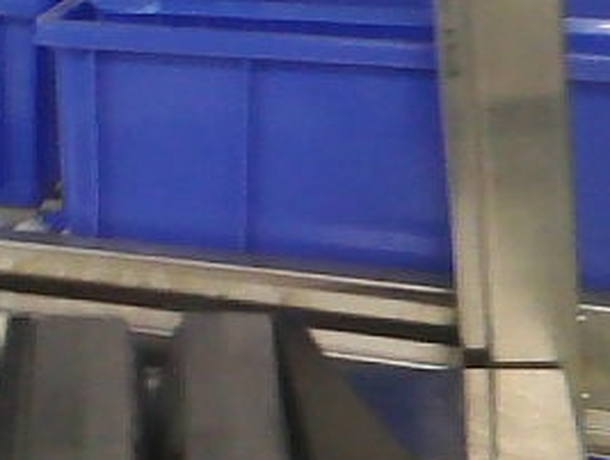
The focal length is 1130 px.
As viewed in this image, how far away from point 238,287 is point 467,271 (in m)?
0.144

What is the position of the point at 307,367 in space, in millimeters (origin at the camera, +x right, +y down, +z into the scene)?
(0, 13, 108)

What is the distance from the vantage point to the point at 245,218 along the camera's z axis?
2.389ft

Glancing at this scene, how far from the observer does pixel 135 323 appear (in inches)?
26.97

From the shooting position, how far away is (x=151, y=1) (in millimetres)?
688

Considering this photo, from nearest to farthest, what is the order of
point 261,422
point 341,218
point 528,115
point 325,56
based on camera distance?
1. point 261,422
2. point 528,115
3. point 325,56
4. point 341,218

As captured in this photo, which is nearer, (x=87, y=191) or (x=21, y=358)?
(x=21, y=358)

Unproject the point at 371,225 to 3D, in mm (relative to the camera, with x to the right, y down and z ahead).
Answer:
(41, -3, 724)

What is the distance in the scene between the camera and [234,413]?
10.1 cm

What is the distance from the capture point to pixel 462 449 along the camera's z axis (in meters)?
0.592

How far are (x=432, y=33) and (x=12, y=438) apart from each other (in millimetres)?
588

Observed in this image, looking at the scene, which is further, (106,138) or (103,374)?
(106,138)

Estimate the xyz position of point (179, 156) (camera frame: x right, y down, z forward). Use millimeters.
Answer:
(-79, -46, 719)

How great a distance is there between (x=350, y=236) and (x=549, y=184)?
0.148m

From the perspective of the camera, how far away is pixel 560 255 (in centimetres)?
63.7

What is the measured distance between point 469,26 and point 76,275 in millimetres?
299

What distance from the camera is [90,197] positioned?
2.415 feet

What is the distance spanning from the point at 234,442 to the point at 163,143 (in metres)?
0.629

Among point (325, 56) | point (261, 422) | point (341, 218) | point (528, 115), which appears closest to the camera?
point (261, 422)

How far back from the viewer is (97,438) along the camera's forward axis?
3.76 inches

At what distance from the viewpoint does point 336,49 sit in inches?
26.20

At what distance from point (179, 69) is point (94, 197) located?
0.107m
